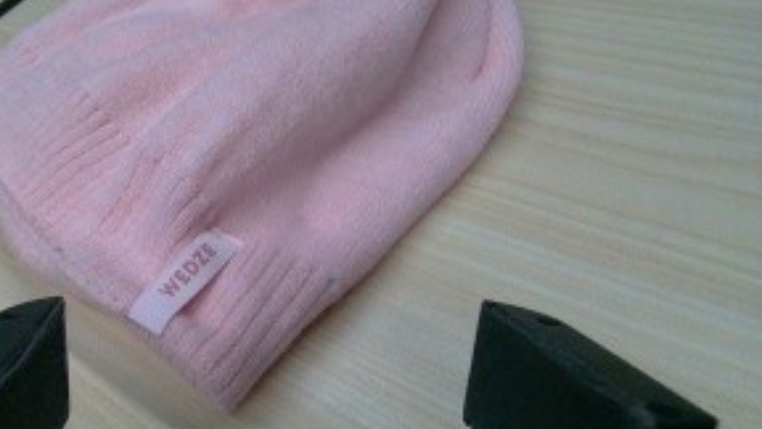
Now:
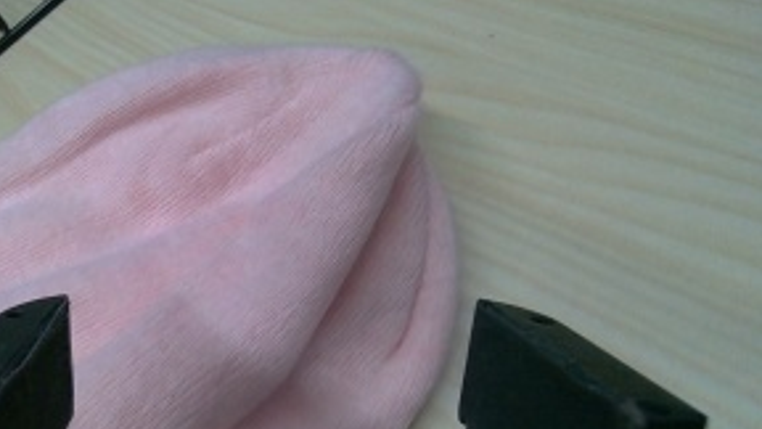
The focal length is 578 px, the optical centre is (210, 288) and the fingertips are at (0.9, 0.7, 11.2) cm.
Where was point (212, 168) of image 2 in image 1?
out of view
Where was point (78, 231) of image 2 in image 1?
[185, 26]
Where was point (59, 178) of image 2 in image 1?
[157, 1]
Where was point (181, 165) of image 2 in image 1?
out of view
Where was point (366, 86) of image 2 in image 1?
out of view
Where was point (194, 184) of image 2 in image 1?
out of view
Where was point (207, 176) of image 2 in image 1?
out of view
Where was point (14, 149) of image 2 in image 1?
out of view
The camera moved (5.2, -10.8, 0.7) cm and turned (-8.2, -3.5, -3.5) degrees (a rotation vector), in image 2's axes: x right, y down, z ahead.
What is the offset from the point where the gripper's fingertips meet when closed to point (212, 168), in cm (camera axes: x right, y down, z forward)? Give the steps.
In image 1: out of view, so can't triangulate
Depth by eye ≈ 18.6 cm
Right of the camera = (x − centre x) × depth ÷ focal length = (212 − 210) × 18.6 ÷ 578 = 0.1 cm
Down from the camera = (y − centre y) × depth ÷ focal length = (168 − 288) × 18.6 ÷ 578 = -3.9 cm
Offset = (right, down, depth) − fingertips = (0.1, -3.9, 18.6) − (0.9, 0.7, 11.2) = (-0.8, -4.6, 7.4) cm
Between the fingers? no
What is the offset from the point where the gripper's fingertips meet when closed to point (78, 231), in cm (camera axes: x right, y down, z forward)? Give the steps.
In image 1: (185, 26)
Lens distortion: small
Without the rotation = (185, 26) rotated by (8.2, 3.5, 3.5) degrees = (240, -81)
Parallax in y = -81 − 231 = -312 px
Pixels from centre = -81 − 288 = -369 px
Depth = (focal length × move down − pixels from centre × move ahead) ÷ parallax = (578 × (-10.8) − (-369) × 0.7) ÷ (-312) = (-6242.4 − (-258.3)) ÷ (-312) = -5984.1 ÷ (-312) = 19.2 cm
Right of the camera = (x − centre x) × depth ÷ focal length = (78 − 210) × 19.2 ÷ 578 = -4.4 cm
Down from the camera = (y − centre y) × depth ÷ focal length = (231 − 288) × 19.2 ÷ 578 = -1.9 cm
Offset = (right, down, depth) − fingertips = (-4.4, -1.9, 19.2) − (0.9, 0.7, 11.2) = (-5.3, -2.6, 8.0) cm
Between the fingers? no
